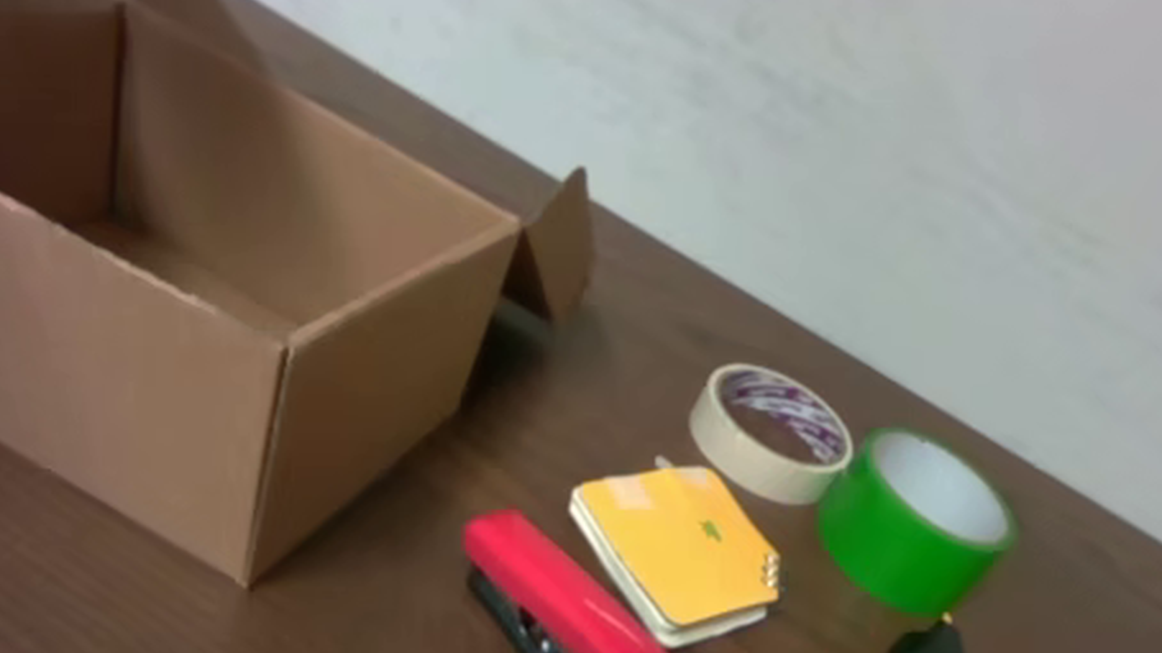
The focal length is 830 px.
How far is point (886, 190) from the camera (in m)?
0.566
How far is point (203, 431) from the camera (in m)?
0.238
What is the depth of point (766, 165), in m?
0.586
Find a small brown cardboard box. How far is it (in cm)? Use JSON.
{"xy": [287, 267], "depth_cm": 37.0}
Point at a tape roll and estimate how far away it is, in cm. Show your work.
Pixel: (925, 528)
Edges: (846, 474), (981, 575)
Apparent span = √((981 − 846)² + (575 − 474)²) = 169 px
Actual span ≈ 8.0 cm
Distance from the camera = focal length × actual span ÷ apparent span = 830 × 8.0 ÷ 169 = 39.3 cm
